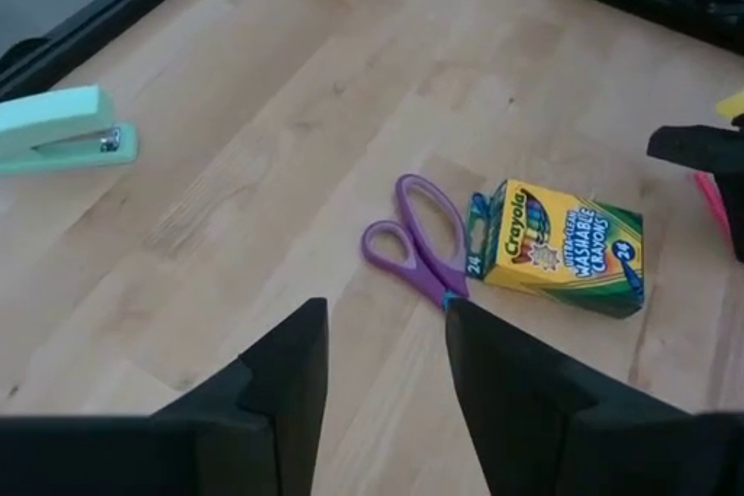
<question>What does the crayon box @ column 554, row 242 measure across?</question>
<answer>7.7 centimetres</answer>
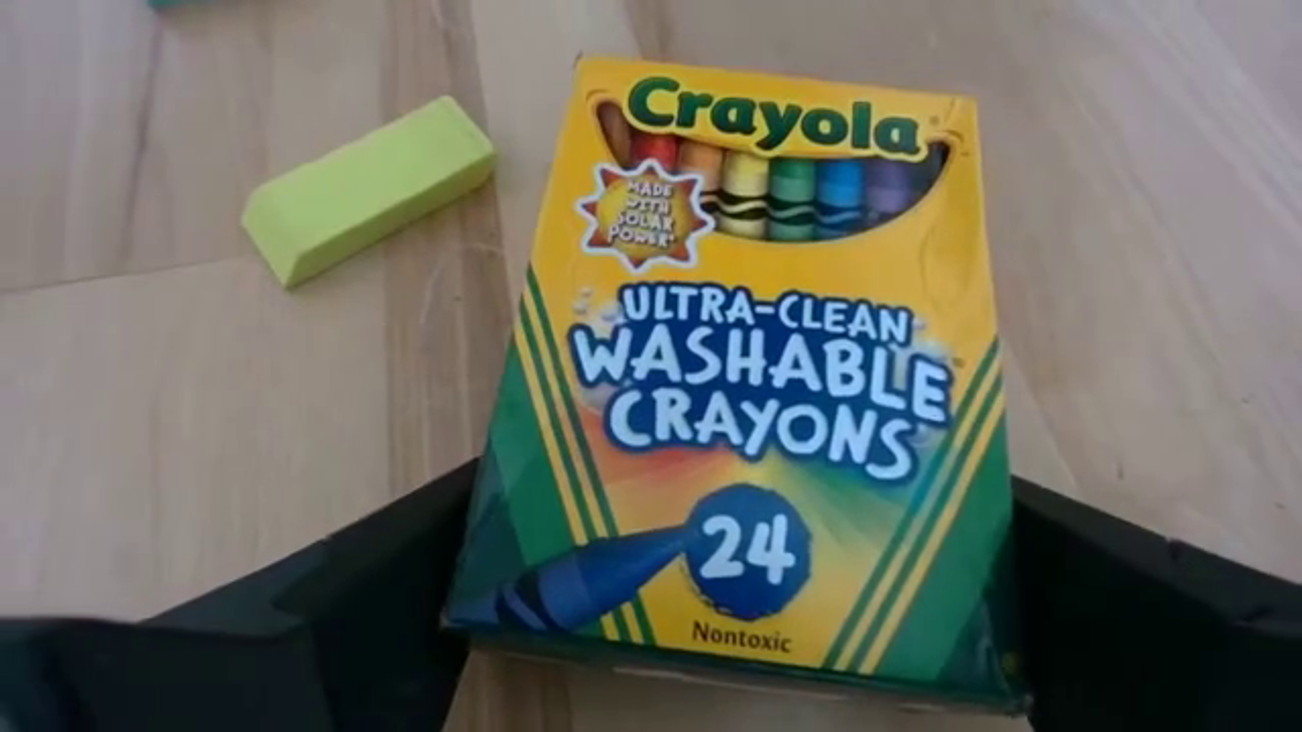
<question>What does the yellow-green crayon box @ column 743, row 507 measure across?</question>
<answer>6.9 centimetres</answer>
